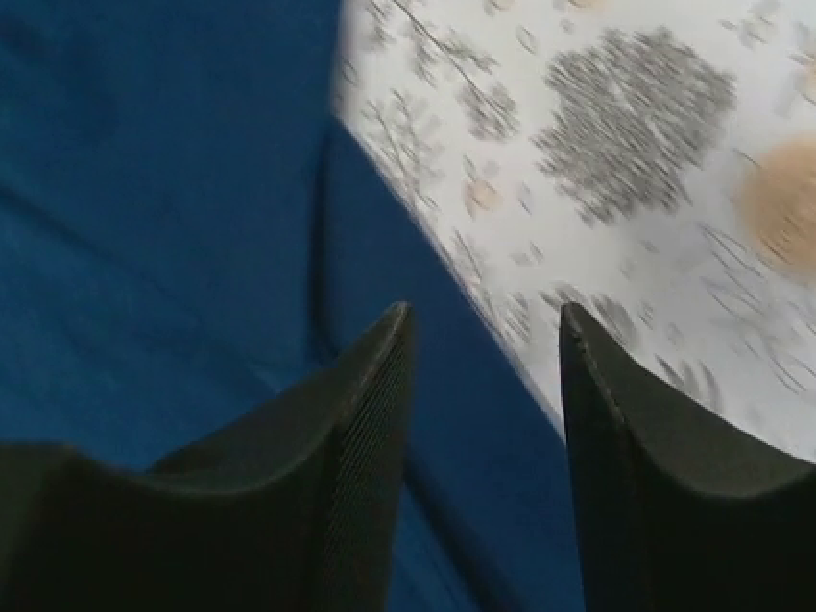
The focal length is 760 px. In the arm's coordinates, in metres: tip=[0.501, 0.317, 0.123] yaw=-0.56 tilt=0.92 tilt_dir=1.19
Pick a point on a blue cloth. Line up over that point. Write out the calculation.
Blue cloth: pixel (135, 225)
Going straight down, the gripper lands at: (559, 291)
Offset right in the picture: about -0.149 m
Offset up in the picture: about 0.022 m
Picture right, in the arm's axes = (cos(yaw), sin(yaw)) = (cos(-0.56), sin(-0.56)) = (0.847, -0.531)
Picture up, in the arm's axes = (-sin(yaw), cos(yaw)) = (0.531, 0.847)
Move = offset right * picture right + offset up * picture up = -0.149 * (0.847, -0.531) + 0.022 * (0.531, 0.847) = (-0.115, 0.098) m
Target = tip + move = (0.501, 0.317) + (-0.115, 0.098) = (0.386, 0.415) m
Length of the move = sqrt((-0.115)^2 + 0.098^2) = 0.151 m
Lined up before the move (within 0.02 m)? 0.151 >= 0.02, so no
